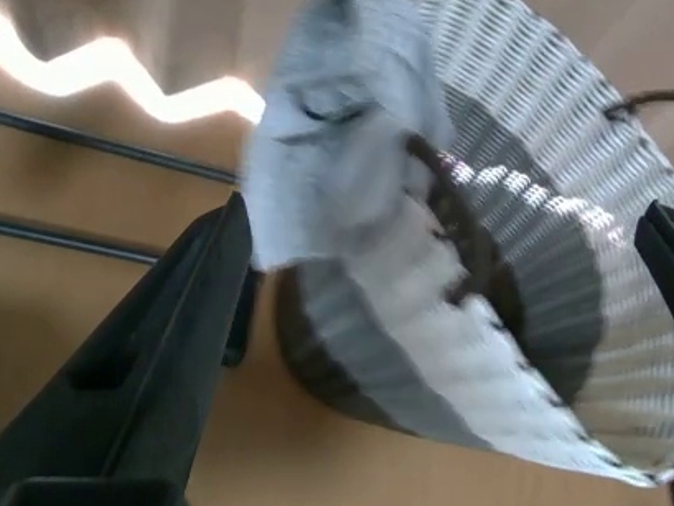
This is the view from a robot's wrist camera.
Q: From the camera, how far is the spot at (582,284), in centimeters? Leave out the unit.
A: 64.0
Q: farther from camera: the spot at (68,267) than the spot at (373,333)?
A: yep
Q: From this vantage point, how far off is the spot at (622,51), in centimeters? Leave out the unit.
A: 73.5
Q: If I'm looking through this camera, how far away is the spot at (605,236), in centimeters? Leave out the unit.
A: 59.3
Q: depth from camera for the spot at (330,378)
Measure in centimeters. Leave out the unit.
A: 67.9
